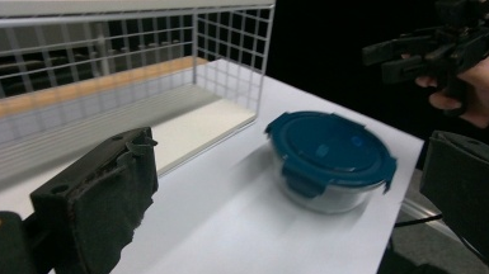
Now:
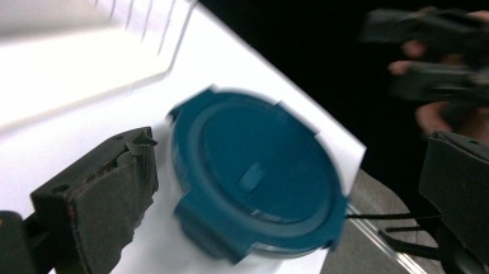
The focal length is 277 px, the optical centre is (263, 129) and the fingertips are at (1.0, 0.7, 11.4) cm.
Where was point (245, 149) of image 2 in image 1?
[315, 135]
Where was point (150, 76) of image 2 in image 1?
[245, 121]
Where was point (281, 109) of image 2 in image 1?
[334, 116]
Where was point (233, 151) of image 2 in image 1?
[308, 137]
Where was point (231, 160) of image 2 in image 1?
[308, 141]
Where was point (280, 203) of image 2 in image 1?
[345, 161]
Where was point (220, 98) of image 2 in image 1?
[293, 116]
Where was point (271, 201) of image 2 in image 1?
[338, 160]
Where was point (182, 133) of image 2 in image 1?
[276, 136]
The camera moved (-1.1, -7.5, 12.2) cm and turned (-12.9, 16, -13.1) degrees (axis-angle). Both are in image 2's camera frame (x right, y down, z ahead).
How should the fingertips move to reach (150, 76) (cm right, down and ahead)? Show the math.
Match in image 1: (245, 121)
Lens distortion: small
With the camera's turn undone = (245, 121) rotated by (12.9, -16, 13.1) degrees = (172, 41)
Shift in y = 41 - 76 = -35 px
Pixels from centre = 41 - 129 = -88 px
Depth = (focal length · move down - pixels from centre · move ahead) / shift = (277 · (-7.5) - (-88) · 12.2) / (-35) = (-2077.5 - (-1073.6)) / (-35) = -1003.9 / (-35) = 28.7 cm
Right of the camera = (x - centre x) · depth / focal length = (150 - 263) · 28.7 / 277 = -11.7 cm
Down from the camera = (y - centre y) · depth / focal length = (76 - 129) · 28.7 / 277 = -5.5 cm
From the fingertips = (right, down, depth) - fingertips = (-11.7, -5.5, 28.7) - (1.0, 0.7, 11.4) = (-12.7, -6.2, 17.3) cm
Between the fingers? no
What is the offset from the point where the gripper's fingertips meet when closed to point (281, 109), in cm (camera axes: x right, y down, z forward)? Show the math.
Match in image 1: (334, 116)
Lens distortion: small
With the camera's turn undone = (334, 116) rotated by (12.9, -16, 13.1) degrees = (265, 61)
Shift in y = 61 - 109 = -48 px
Pixels from centre = 61 - 129 = -68 px
Depth = (focal length · move down - pixels from centre · move ahead) / shift = (277 · (-7.5) - (-68) · 12.2) / (-48) = (-2077.5 - (-829.6)) / (-48) = -1247.9 / (-48) = 26.0 cm
Right of the camera = (x - centre x) · depth / focal length = (281 - 263) · 26.0 / 277 = 1.7 cm
Down from the camera = (y - centre y) · depth / focal length = (109 - 129) · 26.0 / 277 = -1.9 cm
From the fingertips = (right, down, depth) - fingertips = (1.7, -1.9, 26.0) - (1.0, 0.7, 11.4) = (0.7, -2.6, 14.6) cm
Between the fingers? no
